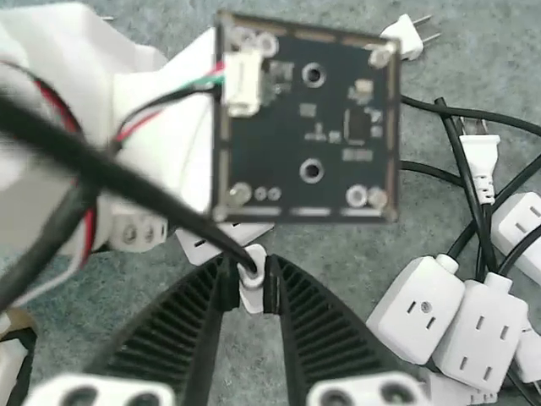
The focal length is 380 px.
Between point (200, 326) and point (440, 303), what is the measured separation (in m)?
0.145

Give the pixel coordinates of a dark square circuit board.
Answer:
(308, 128)

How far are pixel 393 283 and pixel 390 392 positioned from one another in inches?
5.51

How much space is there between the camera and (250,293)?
127 mm

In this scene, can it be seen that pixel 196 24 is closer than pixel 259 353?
No

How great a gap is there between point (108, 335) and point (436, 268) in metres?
0.179

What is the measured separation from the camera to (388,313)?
19.1 cm

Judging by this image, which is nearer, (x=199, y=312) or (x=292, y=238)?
(x=199, y=312)

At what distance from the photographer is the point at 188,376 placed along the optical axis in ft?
0.259

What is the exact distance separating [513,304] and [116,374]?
190 millimetres

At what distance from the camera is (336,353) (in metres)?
0.088

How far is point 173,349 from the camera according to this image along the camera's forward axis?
86 mm

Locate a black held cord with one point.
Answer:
(128, 182)

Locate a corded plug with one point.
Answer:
(480, 161)

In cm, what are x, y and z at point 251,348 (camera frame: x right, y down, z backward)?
(-1.5, 7.9, -20.8)

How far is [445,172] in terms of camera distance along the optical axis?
0.221 m

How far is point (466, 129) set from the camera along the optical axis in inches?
9.04

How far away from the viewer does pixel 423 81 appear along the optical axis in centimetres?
23.4

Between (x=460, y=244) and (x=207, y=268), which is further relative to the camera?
(x=460, y=244)

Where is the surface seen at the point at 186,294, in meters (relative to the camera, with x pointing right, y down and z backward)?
(-0.025, 0.025, -0.105)
